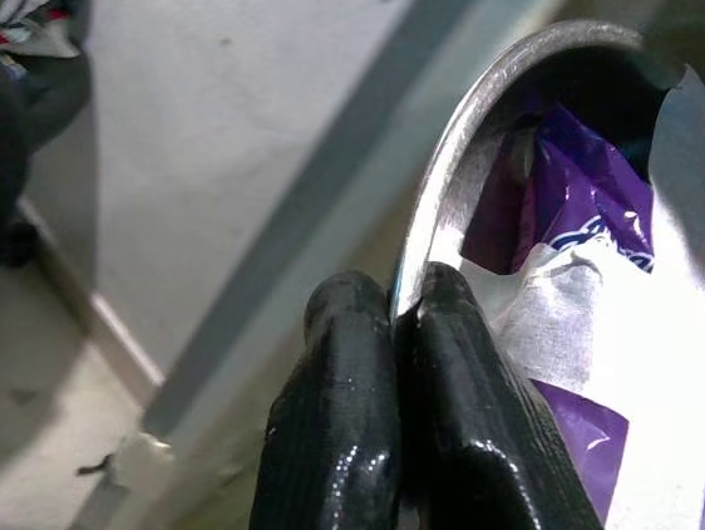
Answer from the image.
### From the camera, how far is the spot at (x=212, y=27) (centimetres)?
71.9 cm

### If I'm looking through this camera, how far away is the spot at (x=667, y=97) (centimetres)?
14.4 cm

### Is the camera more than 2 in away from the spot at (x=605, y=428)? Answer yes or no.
Yes

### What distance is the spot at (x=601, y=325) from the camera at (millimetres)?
111 mm

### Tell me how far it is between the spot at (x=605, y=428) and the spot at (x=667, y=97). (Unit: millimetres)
99 mm

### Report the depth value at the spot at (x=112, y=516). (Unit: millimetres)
286 mm

